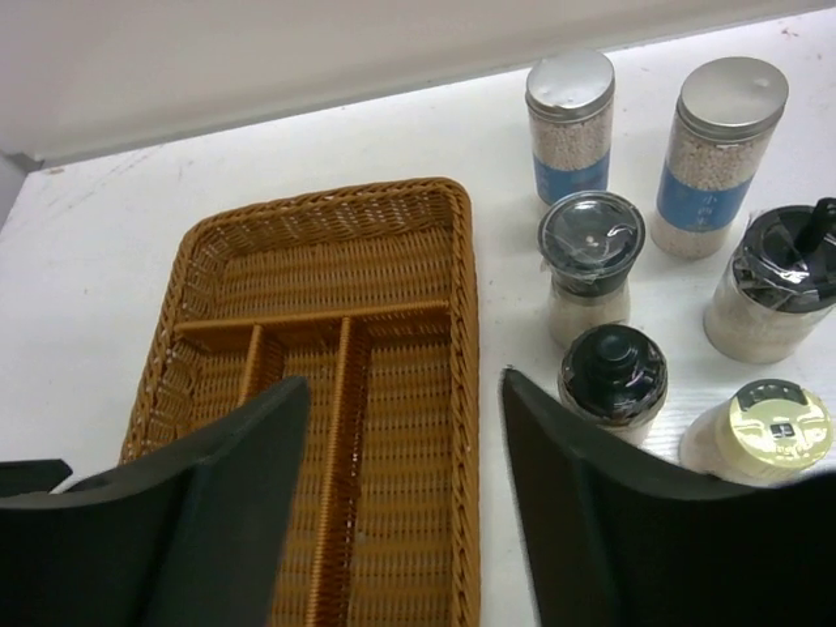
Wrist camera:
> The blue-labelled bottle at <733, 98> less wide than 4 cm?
nope
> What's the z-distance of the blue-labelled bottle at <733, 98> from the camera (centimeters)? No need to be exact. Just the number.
30
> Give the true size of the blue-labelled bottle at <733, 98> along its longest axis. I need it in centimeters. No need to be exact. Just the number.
15
